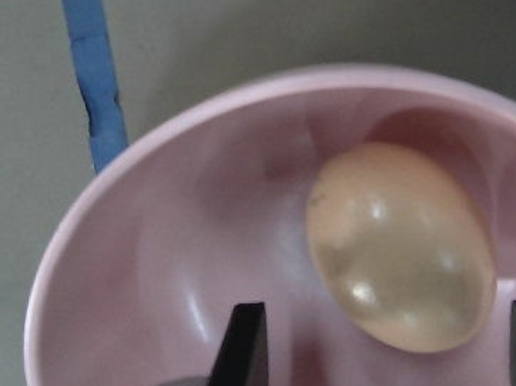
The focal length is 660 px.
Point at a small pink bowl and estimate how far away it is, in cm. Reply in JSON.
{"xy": [190, 227], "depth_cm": 16.8}
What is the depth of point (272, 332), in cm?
18.8
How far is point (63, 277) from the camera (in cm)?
13.6
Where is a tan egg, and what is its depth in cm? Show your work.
Location: (398, 240)
Edges: (338, 155), (466, 340)
Size in the image = √((466 - 338)² + (340 - 155)²) = 225 px
Real size ≈ 5.6 cm
Distance from the camera = focal length × real size / size in the image = 660 × 5.6 / 225 = 16.4 cm
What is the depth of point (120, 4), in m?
0.168
